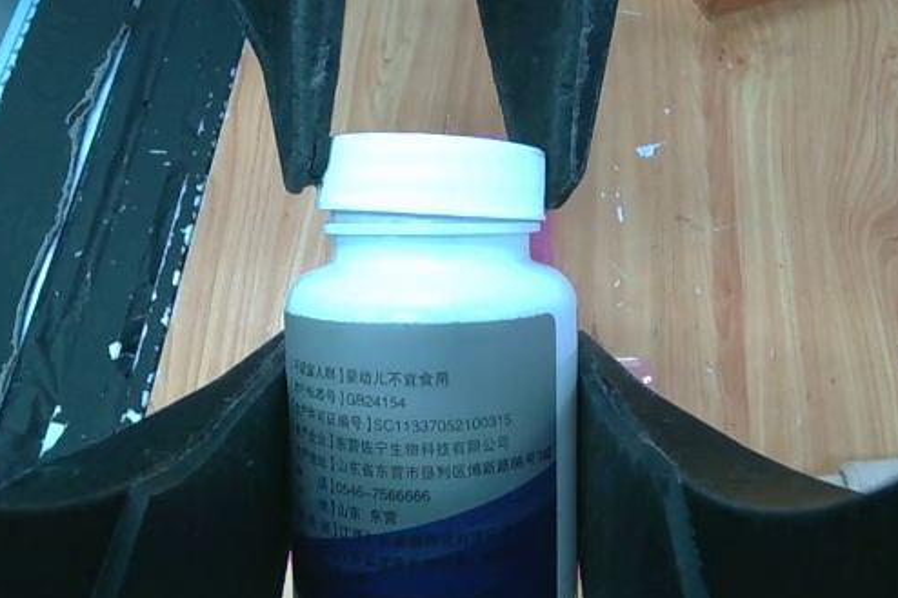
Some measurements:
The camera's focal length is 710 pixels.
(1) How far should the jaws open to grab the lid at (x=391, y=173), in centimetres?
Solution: 1.2
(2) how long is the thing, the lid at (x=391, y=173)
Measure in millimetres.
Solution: 35
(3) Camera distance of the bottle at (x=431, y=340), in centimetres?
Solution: 9.9
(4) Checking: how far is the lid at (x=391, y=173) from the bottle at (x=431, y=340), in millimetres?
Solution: 25
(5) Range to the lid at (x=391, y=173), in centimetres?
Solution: 10.4
